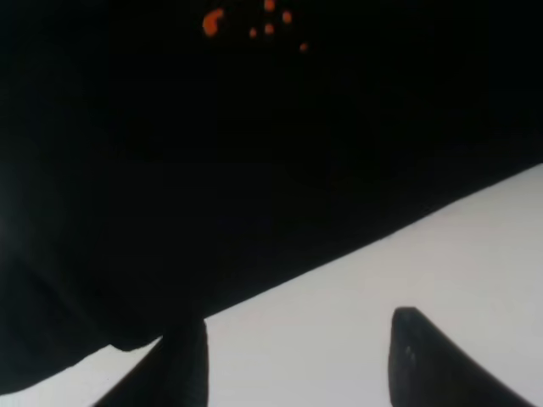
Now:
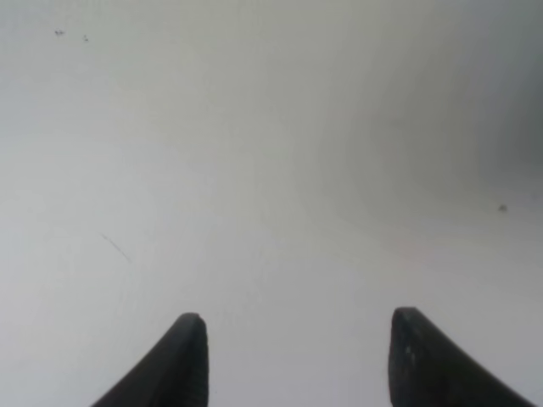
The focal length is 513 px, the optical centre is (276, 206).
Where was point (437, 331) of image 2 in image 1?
on the gripper
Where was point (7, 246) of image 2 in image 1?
out of view
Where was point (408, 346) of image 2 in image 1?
on the gripper
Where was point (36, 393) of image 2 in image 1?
out of view
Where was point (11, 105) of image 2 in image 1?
out of view
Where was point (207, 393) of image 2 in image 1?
on the gripper
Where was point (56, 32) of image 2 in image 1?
out of view
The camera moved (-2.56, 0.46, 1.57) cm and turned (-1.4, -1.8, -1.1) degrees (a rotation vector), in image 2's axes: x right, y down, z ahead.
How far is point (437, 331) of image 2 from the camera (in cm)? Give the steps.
Match in image 1: it moves with the camera, so can't triangulate
Depth ≈ 10.7 cm
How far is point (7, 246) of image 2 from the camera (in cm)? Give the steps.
Match in image 1: out of view, so can't triangulate
Depth ≈ 20.3 cm
